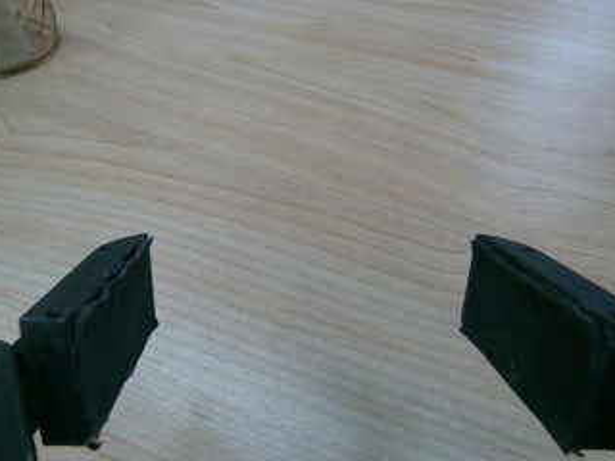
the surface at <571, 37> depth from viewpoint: 293 mm.
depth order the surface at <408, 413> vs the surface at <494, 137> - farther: The surface at <494, 137>.
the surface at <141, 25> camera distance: 266 mm.
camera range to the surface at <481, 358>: 151 mm.
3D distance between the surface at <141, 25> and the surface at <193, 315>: 214 mm.
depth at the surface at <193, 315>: 149 mm.
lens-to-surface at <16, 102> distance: 210 mm.
